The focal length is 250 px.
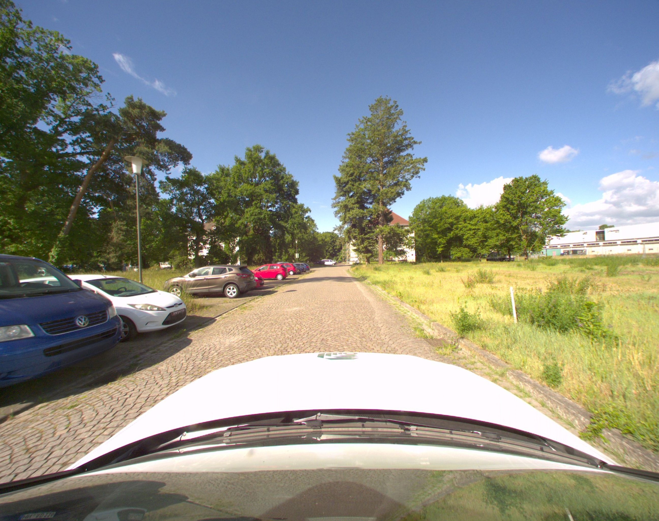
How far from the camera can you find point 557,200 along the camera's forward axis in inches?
1162

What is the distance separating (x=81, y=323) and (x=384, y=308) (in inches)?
276

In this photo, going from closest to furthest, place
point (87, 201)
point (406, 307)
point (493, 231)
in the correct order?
point (406, 307) → point (87, 201) → point (493, 231)

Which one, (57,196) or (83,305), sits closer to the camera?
(83,305)

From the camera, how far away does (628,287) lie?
9.63 meters

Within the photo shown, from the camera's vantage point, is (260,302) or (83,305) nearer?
(83,305)

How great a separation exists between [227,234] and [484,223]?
1624 inches

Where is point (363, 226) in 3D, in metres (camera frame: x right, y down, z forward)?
(5.23, -5.55, 43.08)

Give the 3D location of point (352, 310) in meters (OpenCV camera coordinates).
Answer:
(0.55, 1.57, 7.59)

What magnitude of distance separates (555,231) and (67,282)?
3902 cm

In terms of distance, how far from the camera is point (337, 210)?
43618 mm

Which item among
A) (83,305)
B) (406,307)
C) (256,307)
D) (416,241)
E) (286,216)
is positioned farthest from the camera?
(416,241)

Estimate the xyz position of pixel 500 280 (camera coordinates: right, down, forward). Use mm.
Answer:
(9346, 1220, 13864)

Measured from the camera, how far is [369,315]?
22.8 feet

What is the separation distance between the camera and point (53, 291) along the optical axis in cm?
391

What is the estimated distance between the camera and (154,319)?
18.6 feet

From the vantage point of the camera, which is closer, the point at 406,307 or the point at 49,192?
the point at 406,307

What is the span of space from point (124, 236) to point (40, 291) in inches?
1138

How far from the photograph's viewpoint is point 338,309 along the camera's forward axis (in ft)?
25.5

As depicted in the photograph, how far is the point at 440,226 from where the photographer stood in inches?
1854

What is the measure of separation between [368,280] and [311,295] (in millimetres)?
7546

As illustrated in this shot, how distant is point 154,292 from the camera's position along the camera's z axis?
654 centimetres

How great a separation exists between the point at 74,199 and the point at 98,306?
1486 inches
